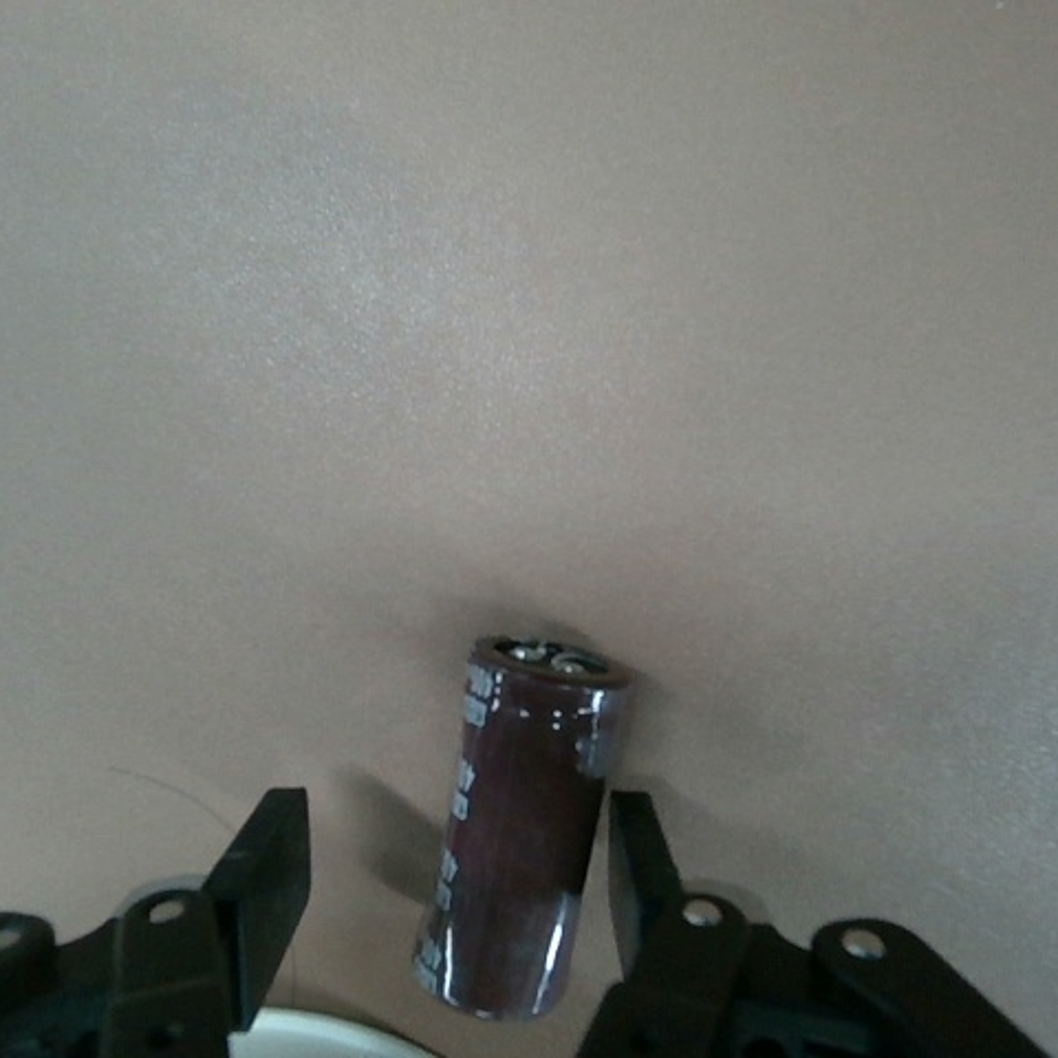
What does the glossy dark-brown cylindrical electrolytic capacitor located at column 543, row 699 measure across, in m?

around 0.025m

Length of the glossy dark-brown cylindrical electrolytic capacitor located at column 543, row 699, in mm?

around 65mm

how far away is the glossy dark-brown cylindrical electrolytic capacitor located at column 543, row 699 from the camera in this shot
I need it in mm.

around 139mm

